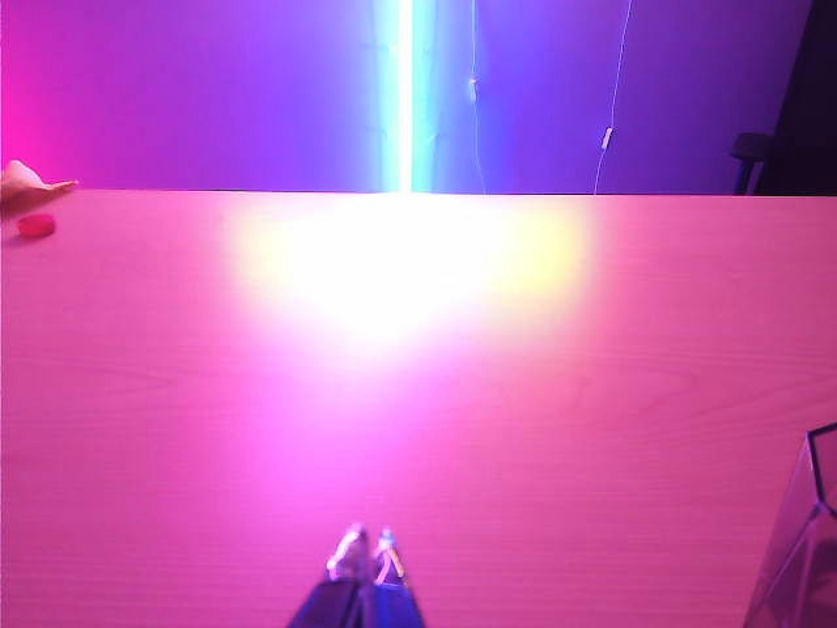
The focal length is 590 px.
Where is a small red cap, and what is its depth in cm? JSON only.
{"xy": [35, 226], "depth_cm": 59.7}
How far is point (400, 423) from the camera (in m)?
0.351
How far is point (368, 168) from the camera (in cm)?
194.4
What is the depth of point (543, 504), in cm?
29.8
